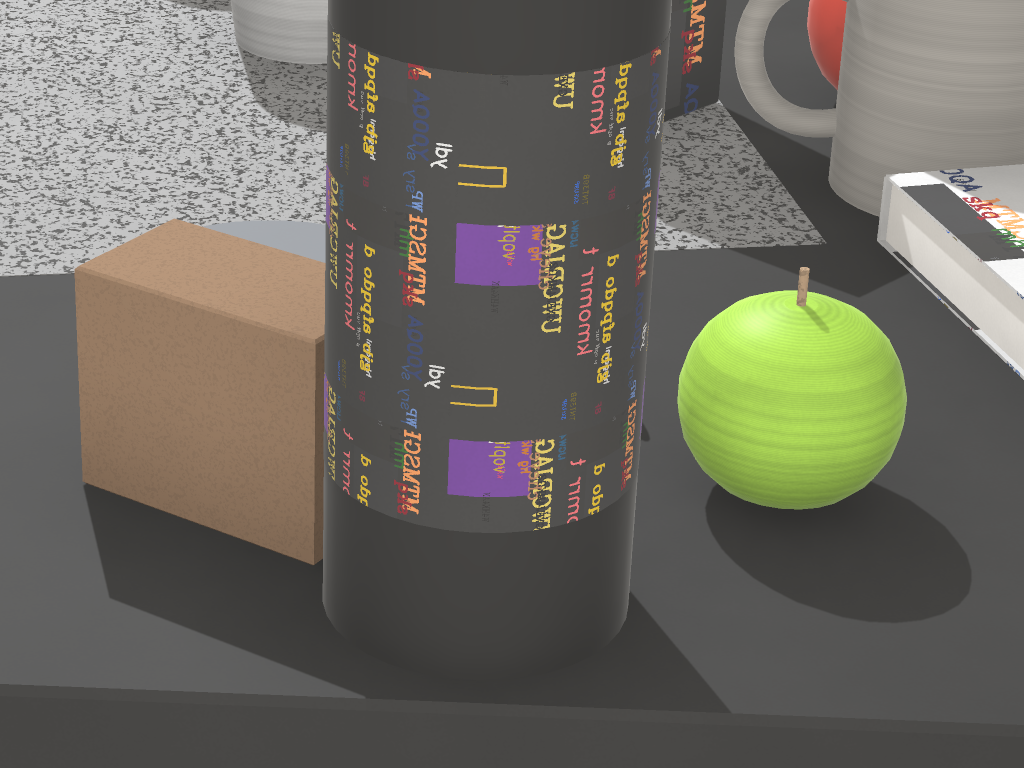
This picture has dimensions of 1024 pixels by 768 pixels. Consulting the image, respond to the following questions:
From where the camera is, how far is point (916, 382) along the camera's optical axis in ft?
2.450

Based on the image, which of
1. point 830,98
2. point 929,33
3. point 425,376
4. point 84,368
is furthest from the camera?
point 830,98

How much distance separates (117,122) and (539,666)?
0.382 m

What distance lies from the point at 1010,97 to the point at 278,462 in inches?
12.68

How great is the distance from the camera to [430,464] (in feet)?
1.872

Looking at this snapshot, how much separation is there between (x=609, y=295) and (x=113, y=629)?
0.149 m

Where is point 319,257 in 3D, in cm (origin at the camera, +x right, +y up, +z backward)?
(-6.1, 4.0, -80.0)

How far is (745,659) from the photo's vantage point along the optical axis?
607 millimetres

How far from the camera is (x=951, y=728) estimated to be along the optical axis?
0.586m

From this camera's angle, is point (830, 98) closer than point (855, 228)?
No

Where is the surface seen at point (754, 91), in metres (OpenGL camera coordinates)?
(0.084, 0.101, -0.871)

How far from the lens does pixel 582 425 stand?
1.877 ft

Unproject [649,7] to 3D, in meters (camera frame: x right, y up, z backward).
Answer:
(0.029, 0.080, -0.539)

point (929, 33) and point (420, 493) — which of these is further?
point (929, 33)

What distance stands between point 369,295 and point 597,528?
79 mm

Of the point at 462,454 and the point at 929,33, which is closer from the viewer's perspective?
the point at 462,454

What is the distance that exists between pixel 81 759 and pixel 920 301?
33.0 centimetres

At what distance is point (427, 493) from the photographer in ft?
1.883

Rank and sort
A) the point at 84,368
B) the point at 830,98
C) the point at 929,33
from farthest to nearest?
the point at 830,98 → the point at 929,33 → the point at 84,368

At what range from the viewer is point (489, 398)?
0.561 meters

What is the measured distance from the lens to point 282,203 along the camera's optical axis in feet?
2.784

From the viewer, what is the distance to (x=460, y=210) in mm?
542

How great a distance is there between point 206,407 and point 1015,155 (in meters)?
0.332
